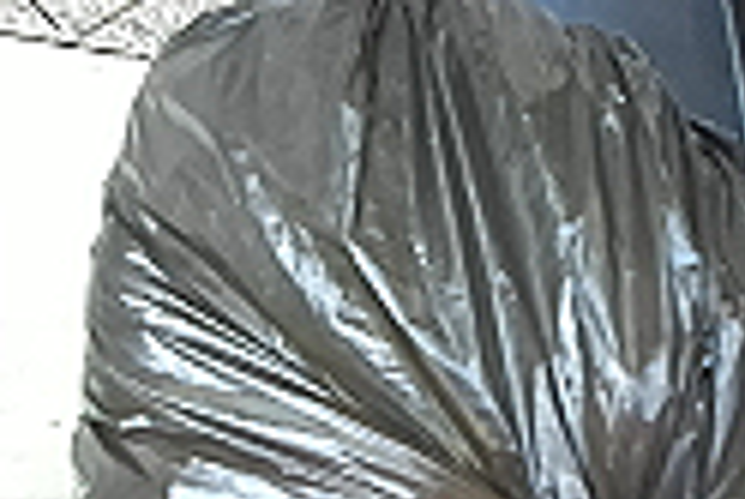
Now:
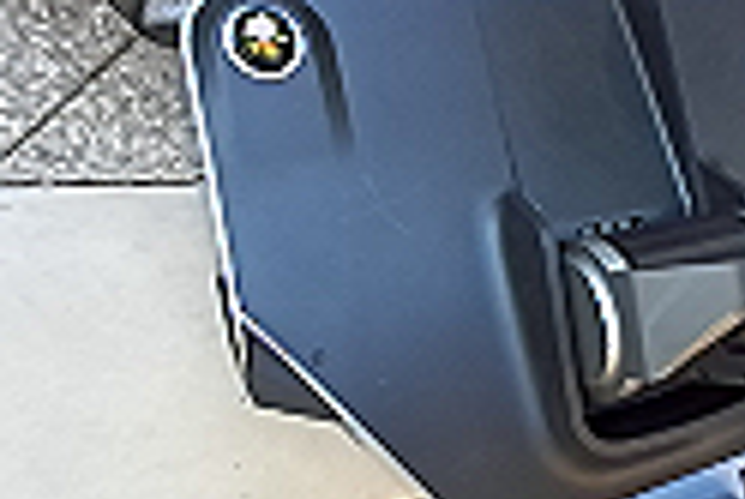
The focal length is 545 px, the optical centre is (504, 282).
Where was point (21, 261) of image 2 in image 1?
[105, 122]
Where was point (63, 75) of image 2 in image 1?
out of view
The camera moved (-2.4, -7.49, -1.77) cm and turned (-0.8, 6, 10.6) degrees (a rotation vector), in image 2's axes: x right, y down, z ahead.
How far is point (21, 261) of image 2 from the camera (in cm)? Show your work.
Same point in image 1: (105, 122)
Lens distortion: small
Corrected for the turn = (105, 122) rotated by (0.8, -6, -10.6) degrees = (-18, 188)
Parallax in y = 188 - 261 = -73 px
Pixels from centre = 188 - 282 = -94 px
Depth = (focal length × move down - pixels from centre × move ahead) / parallax = (545 × (-7.49) - (-94) × (-1.77)) / (-73) = (-4082.05 - 166.38) / (-73) = -4248.43 / (-73) = 58.2 cm
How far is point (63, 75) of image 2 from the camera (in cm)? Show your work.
Same point in image 1: out of view, so can't triangulate
Estimated depth ≈ 59.3 cm
